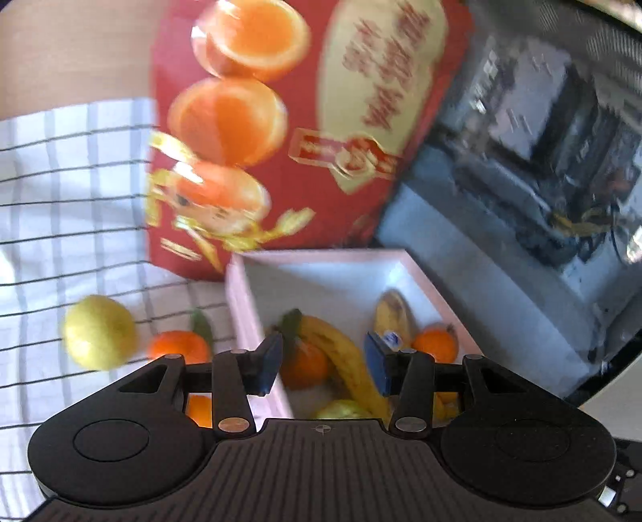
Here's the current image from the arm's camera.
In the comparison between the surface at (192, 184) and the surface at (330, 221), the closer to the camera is the surface at (192, 184).
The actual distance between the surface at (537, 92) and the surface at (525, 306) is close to 21 centimetres.
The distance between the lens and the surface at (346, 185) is 27 centimetres.
